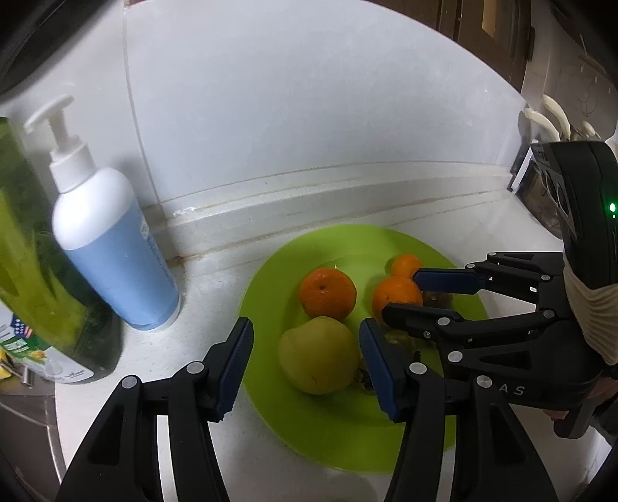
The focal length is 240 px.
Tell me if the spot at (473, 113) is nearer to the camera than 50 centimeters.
yes

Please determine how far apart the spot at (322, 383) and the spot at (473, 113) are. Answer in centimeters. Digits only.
39.9

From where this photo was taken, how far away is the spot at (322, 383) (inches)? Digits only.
4.7

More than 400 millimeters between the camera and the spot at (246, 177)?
no

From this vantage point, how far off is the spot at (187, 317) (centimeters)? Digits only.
18.2

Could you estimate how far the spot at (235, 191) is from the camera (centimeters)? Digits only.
21.2

